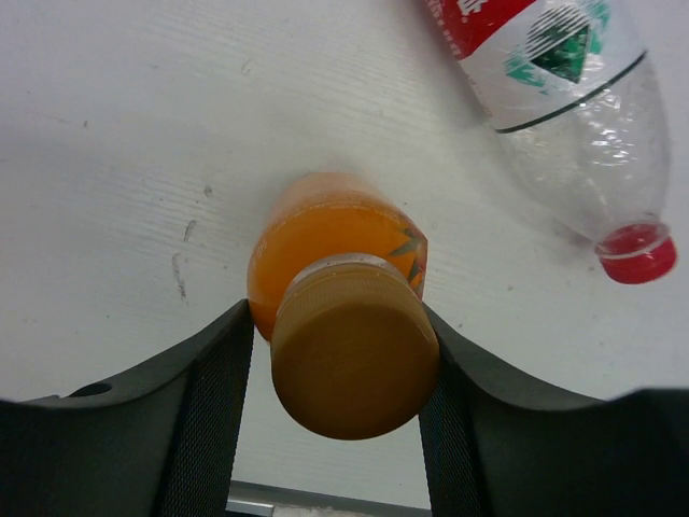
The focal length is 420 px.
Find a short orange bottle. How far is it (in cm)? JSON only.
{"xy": [338, 263], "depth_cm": 11.1}
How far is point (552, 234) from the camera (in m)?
0.237
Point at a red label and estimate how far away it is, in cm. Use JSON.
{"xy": [467, 22], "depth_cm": 16.1}
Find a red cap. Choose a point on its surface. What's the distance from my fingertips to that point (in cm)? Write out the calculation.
Where the fingertips would meet: at (328, 331), depth ≈ 14.8 cm
Red cap: at (637, 253), depth ≈ 19.9 cm
Forward = object depth - fingertip depth = 19.9 - 14.8 = 5.1 cm
Right of the fingertips ≈ 14.5 cm
Down from the fingertips ≈ -2.8 cm
Straight-line distance = sqrt(forward^2 + right^2 + down^2) = sqrt(5.1^2 + 14.5^2 + (-2.8)^2) = 15.6 cm
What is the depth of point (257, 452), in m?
0.254
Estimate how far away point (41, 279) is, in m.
0.212
